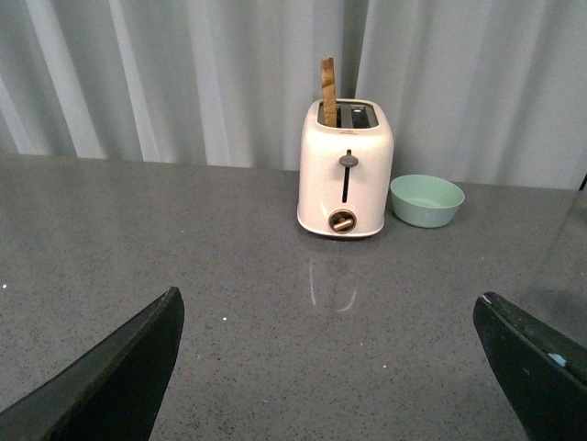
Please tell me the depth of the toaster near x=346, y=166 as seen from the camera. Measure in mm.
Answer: I'd estimate 472 mm.
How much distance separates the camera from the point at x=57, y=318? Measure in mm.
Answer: Roughly 419 mm from the viewpoint.
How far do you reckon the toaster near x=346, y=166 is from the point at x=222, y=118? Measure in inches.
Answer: 13.9 in or so.
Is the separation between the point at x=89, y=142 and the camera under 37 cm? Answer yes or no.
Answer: No.
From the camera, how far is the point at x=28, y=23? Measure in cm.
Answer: About 70.0 cm from the camera.
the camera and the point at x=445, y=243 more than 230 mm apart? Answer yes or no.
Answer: Yes.
